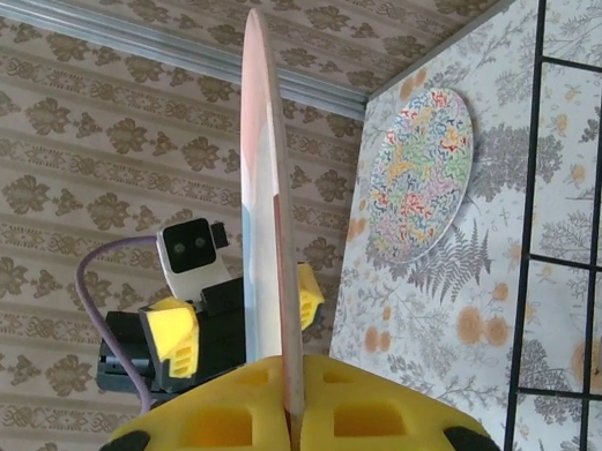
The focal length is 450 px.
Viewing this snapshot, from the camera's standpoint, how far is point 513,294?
447 mm

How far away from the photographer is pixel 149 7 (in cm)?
73.2

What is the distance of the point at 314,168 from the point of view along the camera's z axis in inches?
36.25

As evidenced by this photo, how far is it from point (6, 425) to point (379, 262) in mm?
651

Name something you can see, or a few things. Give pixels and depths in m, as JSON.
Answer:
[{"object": "floral plate", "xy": [422, 173], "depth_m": 0.634}]

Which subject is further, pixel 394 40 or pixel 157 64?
pixel 157 64

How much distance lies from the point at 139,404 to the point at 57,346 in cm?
17.1

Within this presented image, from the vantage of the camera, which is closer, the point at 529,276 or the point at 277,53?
the point at 529,276

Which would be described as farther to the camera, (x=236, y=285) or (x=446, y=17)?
(x=446, y=17)

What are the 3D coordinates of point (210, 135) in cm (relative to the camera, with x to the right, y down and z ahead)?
(-17.3, -17.3, 85.5)

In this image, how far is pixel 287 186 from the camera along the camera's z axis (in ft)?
0.28

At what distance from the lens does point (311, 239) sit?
0.91 m

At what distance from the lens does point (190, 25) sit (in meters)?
0.77

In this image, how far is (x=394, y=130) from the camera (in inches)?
28.66

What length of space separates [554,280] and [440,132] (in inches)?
10.67

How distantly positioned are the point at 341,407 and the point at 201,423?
0.02 metres

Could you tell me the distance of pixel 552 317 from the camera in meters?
0.40

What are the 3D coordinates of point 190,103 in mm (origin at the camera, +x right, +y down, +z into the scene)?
(-212, -234, 845)
